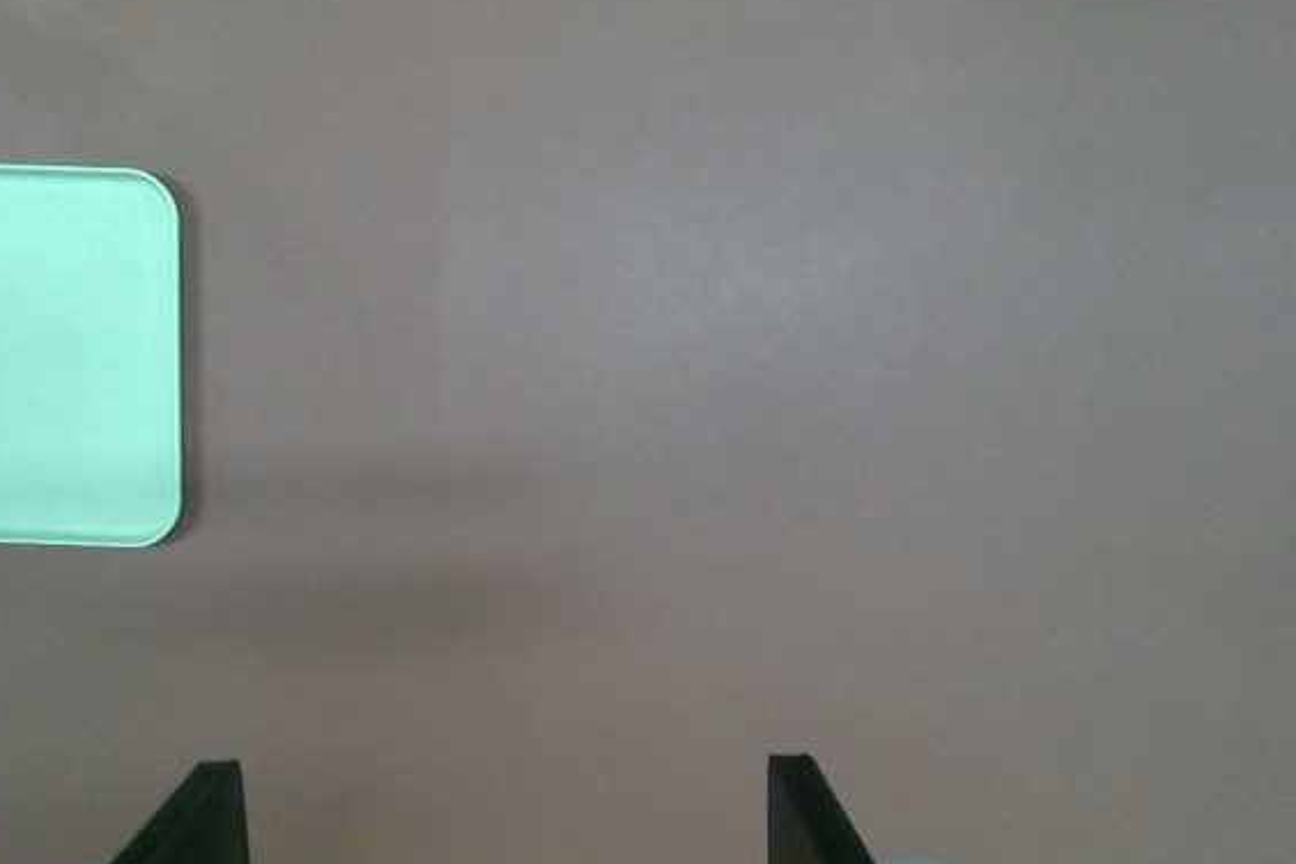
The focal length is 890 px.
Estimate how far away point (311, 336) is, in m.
0.626
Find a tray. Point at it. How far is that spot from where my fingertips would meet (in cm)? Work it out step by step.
Where the fingertips would meet: pixel (507, 770), depth ≈ 16.4 cm
Tray: pixel (5, 407), depth ≈ 63.1 cm
Ahead = object depth - fingertip depth = 63.1 - 16.4 = 46.7 cm
Right of the fingertips ≈ -39.1 cm
Down from the fingertips ≈ -8.8 cm
Straight-line distance = √(ahead² + right² + down²) = √(46.7² + (-39.1)² + (-8.8)²) = 61.5 cm
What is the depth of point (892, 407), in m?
0.625
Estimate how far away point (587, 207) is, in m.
0.612
